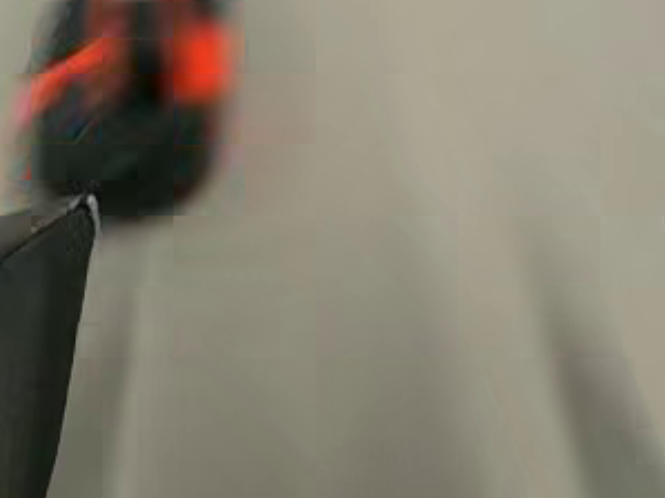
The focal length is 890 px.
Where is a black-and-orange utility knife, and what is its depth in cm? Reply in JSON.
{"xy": [127, 25], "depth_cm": 15.9}
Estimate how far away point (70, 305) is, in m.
0.097
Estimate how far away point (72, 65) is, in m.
0.158
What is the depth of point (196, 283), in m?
0.142
